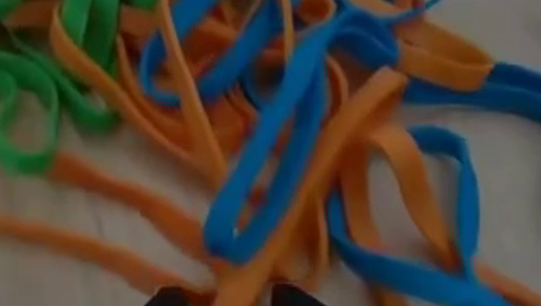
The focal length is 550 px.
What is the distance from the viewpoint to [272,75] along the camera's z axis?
132mm

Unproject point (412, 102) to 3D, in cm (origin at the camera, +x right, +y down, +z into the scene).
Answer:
(3.5, -1.2, 14.7)

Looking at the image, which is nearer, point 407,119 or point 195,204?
point 195,204

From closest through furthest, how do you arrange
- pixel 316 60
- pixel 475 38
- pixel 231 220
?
pixel 231 220, pixel 316 60, pixel 475 38

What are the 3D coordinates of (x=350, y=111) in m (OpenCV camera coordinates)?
(0.017, -0.009, 0.125)

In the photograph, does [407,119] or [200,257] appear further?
[407,119]

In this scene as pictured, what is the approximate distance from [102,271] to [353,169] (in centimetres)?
5.8

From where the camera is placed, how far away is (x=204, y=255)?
0.111 meters

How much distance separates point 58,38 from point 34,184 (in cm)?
3.4

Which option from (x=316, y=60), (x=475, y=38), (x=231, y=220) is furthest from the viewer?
(x=475, y=38)

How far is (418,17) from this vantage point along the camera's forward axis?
150 mm

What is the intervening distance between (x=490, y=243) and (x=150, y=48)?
88 mm

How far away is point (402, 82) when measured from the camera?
13.7cm

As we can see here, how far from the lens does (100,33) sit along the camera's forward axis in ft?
0.419

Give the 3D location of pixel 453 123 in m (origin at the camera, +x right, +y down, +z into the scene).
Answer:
(0.045, -0.007, 0.146)

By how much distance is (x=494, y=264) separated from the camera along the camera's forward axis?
12.6cm

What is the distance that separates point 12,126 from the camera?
12.5 centimetres

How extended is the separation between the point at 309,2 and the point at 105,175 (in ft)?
0.210

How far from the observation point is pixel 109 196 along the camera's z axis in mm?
118

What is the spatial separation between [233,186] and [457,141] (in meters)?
0.063

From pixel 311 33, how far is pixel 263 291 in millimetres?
59

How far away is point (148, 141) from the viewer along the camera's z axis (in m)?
0.126

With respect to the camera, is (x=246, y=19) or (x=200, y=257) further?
(x=246, y=19)
